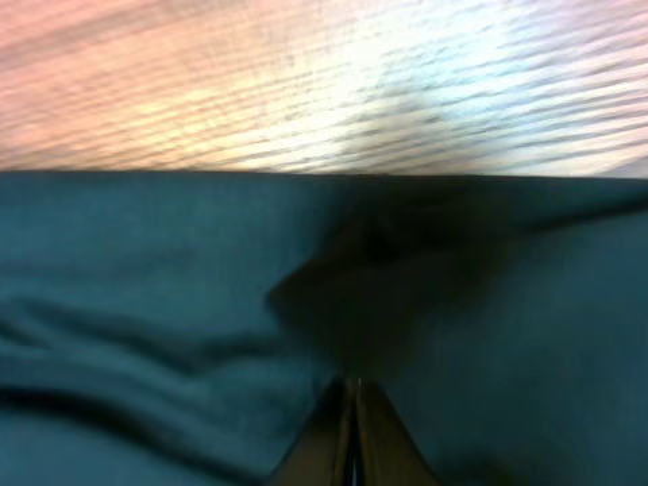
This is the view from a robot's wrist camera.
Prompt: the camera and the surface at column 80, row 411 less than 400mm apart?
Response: yes

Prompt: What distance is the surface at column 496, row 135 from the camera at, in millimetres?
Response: 153mm

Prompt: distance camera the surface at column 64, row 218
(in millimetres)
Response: 199mm

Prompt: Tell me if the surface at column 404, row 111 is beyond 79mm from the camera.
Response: yes

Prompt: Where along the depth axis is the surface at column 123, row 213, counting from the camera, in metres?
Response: 0.192m

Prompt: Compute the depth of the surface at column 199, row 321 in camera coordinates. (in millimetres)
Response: 188mm

